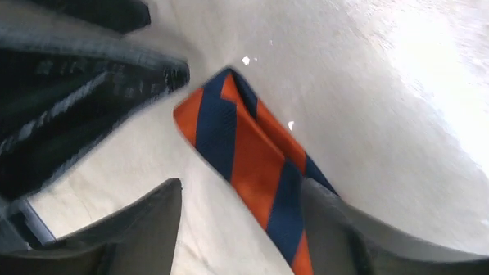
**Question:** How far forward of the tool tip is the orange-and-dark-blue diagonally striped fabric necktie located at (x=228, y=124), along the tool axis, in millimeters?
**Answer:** 18 millimeters

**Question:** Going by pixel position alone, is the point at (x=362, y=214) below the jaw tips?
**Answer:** Yes

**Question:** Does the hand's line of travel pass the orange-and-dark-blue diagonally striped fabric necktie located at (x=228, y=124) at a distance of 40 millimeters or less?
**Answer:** Yes

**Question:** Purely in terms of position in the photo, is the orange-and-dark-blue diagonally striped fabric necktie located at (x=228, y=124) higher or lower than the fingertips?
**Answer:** Higher

